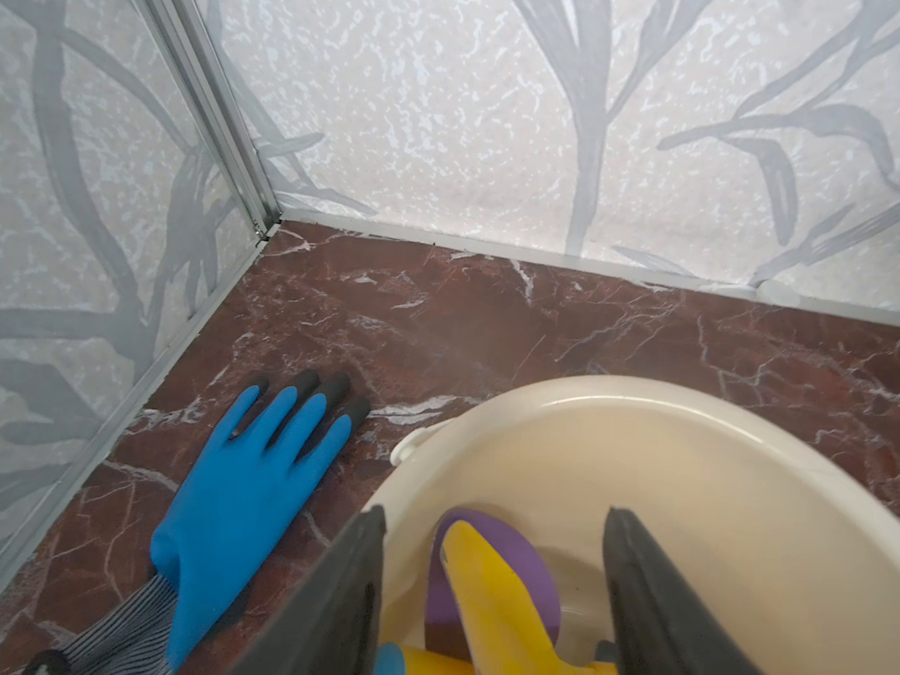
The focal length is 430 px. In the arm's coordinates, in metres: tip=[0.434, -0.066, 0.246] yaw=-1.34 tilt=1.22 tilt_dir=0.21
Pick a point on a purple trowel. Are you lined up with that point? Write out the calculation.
Purple trowel: at (445, 631)
Spot straight below the gripper: (483, 606)
Error right in the picture ≈ -0.015 m
Error up in the picture ≈ -0.006 m
Picture right, in the arm's axes = (cos(yaw), sin(yaw)) = (cos(-1.34), sin(-1.34)) = (0.229, -0.973)
Picture up, in the arm's axes = (-sin(yaw), cos(yaw)) = (0.973, 0.229)
Move = error right × picture right + error up × picture up = -0.015 × (0.229, -0.973) + (-0.006) × (0.973, 0.229) = (-0.009, 0.013) m
New position = tip + move = (0.434, -0.066) + (-0.009, 0.013) = (0.425, -0.053) m
Length of the move = √((-0.009)² + 0.013²) = 0.016 m
Lined up (within 0.02 m)? 0.016 < 0.02, so yes
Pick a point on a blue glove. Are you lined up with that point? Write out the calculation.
Blue glove: at (248, 486)
Spot straight below the gripper: (483, 606)
Error right in the picture ≈ -0.159 m
Error up in the picture ≈ 0.081 m
Picture right, in the arm's axes = (cos(yaw), sin(yaw)) = (cos(-1.34), sin(-1.34)) = (0.229, -0.973)
Picture up, in the arm's axes = (-sin(yaw), cos(yaw)) = (0.973, 0.229)
Move = error right × picture right + error up × picture up = -0.159 × (0.229, -0.973) + 0.081 × (0.973, 0.229) = (0.042, 0.173) m
New position = tip + move = (0.434, -0.066) + (0.042, 0.173) = (0.476, 0.107) m
Length of the move = √(0.042² + 0.173²) = 0.178 m
Lined up (within 0.02 m)? 0.178 ≥ 0.02, so no
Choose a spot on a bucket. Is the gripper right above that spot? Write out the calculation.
Bucket: at (825, 588)
Spot straight below the gripper: (483, 606)
Error right in the picture ≈ 0.132 m
Error up in the picture ≈ 0.005 m
Picture right, in the arm's axes = (cos(yaw), sin(yaw)) = (cos(-1.34), sin(-1.34)) = (0.229, -0.973)
Picture up, in the arm's axes = (-sin(yaw), cos(yaw)) = (0.973, 0.229)
Move = error right × picture right + error up × picture up = 0.132 × (0.229, -0.973) + 0.005 × (0.973, 0.229) = (0.035, -0.127) m
New position = tip + move = (0.434, -0.066) + (0.035, -0.127) = (0.469, -0.193) m
Length of the move = √(0.035² + (-0.127)²) = 0.132 m
Lined up (within 0.02 m)? 0.132 ≥ 0.02, so no
